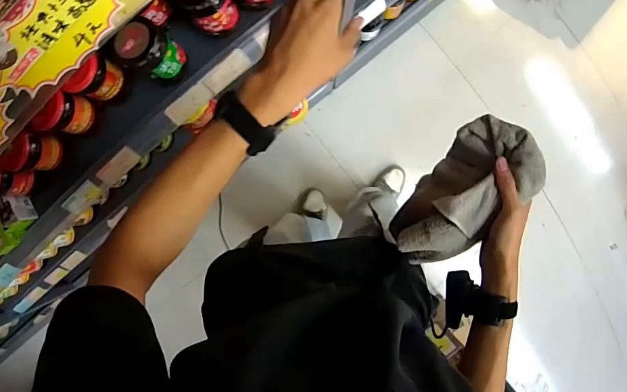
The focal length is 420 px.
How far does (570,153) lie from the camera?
150.0cm

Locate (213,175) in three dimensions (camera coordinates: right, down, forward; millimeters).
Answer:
(-92, -19, 375)

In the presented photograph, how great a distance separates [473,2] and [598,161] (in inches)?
33.93

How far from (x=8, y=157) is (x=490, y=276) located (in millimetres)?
641

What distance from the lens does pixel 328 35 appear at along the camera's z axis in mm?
379

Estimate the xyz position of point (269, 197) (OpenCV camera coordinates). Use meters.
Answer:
(-0.155, 0.006, 1.460)

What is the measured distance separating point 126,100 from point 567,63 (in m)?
1.689

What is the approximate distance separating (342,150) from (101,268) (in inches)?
46.79

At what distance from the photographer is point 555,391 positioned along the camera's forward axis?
1623 millimetres

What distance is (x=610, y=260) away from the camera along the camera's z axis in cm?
153.6

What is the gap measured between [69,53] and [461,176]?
44.7 cm

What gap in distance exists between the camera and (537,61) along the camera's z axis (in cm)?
148.0

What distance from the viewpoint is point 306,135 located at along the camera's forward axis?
1454 mm

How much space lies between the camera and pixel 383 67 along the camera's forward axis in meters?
1.426

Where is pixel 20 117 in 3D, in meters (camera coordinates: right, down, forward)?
(-0.243, -0.063, 0.279)

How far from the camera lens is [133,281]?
35.0 centimetres

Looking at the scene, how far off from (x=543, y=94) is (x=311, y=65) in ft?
4.874

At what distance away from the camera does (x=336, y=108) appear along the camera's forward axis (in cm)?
145.0
